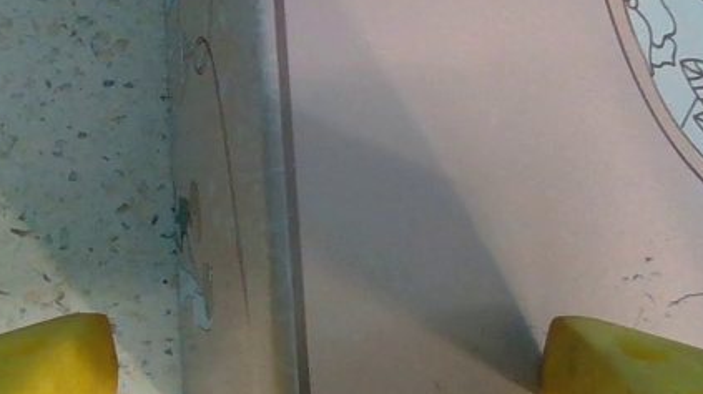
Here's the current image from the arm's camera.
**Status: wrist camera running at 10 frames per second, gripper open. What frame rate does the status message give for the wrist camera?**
10 frames per second

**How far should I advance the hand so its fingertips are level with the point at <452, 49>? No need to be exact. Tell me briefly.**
Something like 24 mm.

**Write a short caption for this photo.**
A gripper hovers over the edge of a pale pink object resting on a speckled surface.

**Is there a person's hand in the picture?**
No, there isn't.

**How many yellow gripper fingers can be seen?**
Two yellow gripper fingers can be seen.

